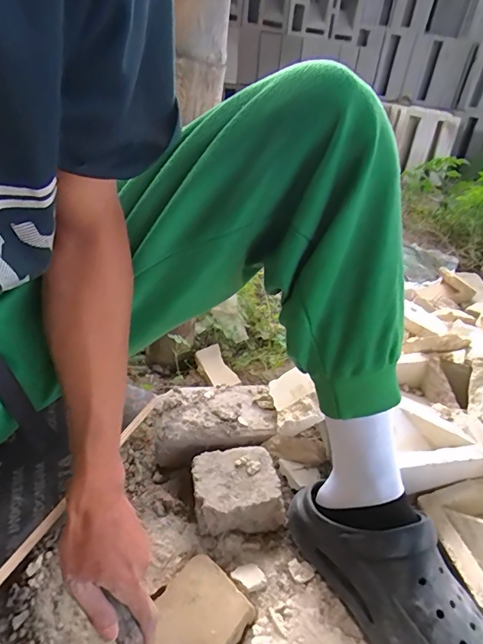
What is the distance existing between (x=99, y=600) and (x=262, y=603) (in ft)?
0.61

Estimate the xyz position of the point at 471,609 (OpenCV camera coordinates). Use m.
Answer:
(0.224, 0.281, 0.415)

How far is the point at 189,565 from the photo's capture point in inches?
19.35

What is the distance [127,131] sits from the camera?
269mm

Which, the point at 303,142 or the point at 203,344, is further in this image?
the point at 203,344

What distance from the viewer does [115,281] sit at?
0.36 meters

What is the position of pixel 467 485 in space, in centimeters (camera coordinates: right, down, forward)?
(30.0, 21.6, 56.7)

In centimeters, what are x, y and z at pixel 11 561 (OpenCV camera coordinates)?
(-19.8, 20.6, 37.2)

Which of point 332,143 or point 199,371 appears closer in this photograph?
point 332,143

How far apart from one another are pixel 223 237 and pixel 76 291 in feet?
0.46

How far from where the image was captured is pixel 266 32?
5.670ft

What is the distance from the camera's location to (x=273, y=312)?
90.4 centimetres

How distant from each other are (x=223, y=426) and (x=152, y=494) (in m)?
0.13

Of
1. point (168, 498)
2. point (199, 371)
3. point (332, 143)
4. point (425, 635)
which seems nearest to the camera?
point (332, 143)

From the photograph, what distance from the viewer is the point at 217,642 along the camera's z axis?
428 mm

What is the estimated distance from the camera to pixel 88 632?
1.462 ft

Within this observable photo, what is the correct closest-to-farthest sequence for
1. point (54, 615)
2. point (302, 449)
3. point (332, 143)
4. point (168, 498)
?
1. point (332, 143)
2. point (54, 615)
3. point (168, 498)
4. point (302, 449)

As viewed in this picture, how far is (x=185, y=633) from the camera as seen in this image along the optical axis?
43.4cm

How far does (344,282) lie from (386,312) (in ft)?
0.16

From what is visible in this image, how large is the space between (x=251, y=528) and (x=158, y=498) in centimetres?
12.9

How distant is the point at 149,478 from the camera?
1.988 ft

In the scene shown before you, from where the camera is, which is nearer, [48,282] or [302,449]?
[48,282]

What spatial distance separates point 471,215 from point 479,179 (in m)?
0.23
